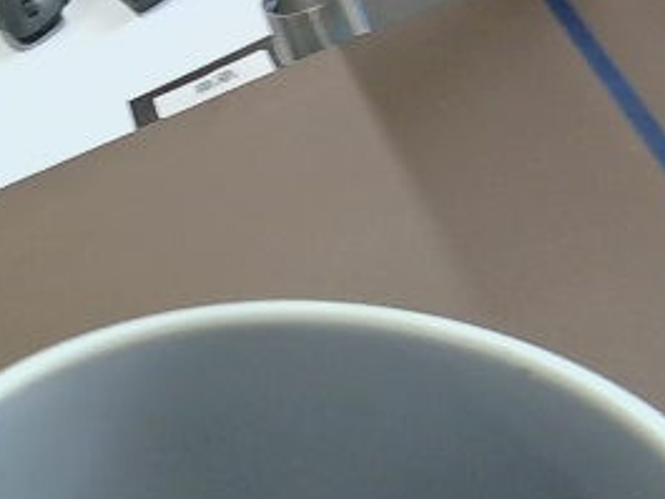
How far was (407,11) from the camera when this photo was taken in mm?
733

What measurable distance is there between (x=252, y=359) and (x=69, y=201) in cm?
53.6

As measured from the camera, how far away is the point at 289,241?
0.571 meters

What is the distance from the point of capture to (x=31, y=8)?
1022 mm

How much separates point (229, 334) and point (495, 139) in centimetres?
45.4

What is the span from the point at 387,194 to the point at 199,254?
9.9 centimetres

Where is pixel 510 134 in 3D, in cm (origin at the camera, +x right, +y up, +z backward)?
(8.5, 5.6, -57.8)

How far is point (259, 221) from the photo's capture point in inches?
23.17

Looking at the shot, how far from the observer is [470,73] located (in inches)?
24.40

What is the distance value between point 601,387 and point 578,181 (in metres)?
0.421

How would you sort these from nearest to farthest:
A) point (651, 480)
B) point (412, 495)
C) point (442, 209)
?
point (651, 480), point (412, 495), point (442, 209)

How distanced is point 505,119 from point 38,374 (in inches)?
18.68

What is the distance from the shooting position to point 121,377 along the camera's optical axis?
0.452ft

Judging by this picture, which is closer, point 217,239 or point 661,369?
point 661,369

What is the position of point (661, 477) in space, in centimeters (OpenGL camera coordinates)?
(3.2, -2.3, -12.1)

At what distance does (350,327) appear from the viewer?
0.450ft

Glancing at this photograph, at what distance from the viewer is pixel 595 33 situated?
24.06 inches

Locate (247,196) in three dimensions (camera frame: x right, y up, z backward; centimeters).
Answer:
(-4.5, 2.8, -60.6)

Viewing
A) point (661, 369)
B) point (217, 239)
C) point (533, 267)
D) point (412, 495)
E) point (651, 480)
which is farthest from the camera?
point (217, 239)

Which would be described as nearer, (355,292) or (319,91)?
(355,292)

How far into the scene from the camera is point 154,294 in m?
0.575

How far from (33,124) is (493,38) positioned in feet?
1.424

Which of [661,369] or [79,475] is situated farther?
[661,369]
